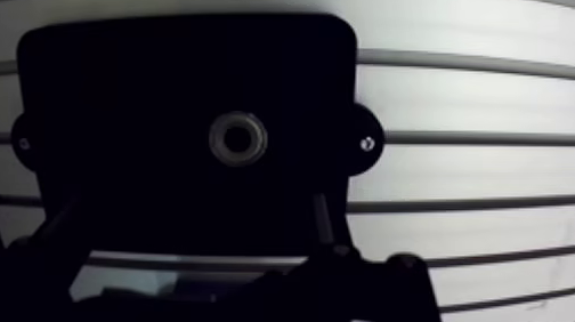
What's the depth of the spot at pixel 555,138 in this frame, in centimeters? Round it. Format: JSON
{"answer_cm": 27}
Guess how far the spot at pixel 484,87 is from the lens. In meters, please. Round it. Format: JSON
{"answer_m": 0.26}
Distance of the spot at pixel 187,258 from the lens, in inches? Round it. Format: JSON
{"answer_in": 12}
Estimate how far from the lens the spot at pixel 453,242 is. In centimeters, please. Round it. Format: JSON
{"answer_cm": 30}
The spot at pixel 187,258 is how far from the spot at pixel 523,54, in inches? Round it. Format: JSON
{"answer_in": 11}
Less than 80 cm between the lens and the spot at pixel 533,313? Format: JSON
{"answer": true}
